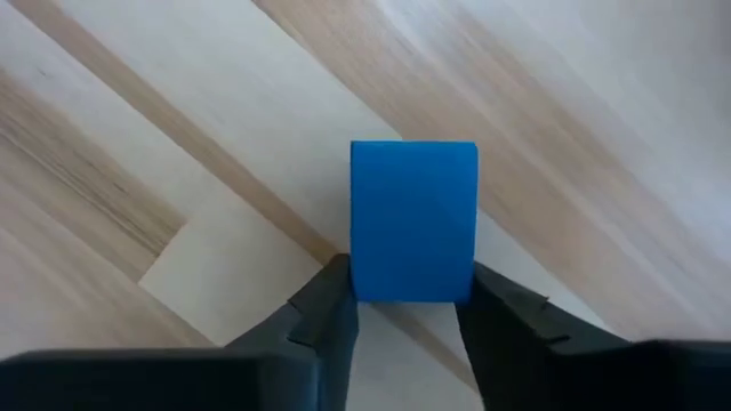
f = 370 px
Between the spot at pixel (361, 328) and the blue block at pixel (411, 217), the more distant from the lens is the spot at pixel (361, 328).
